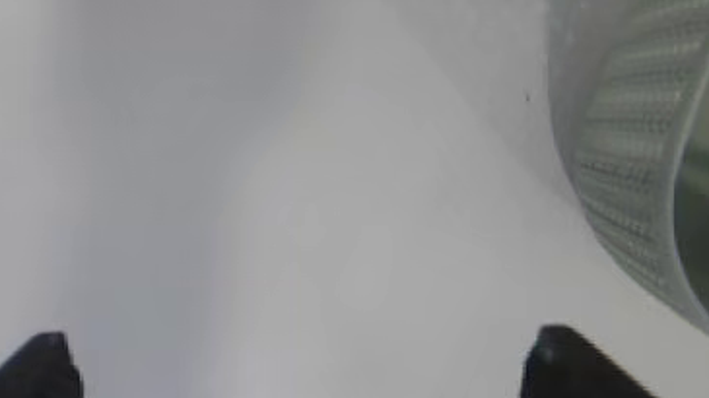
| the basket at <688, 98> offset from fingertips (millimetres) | right by 80 / up by 5 / forward by 77 |
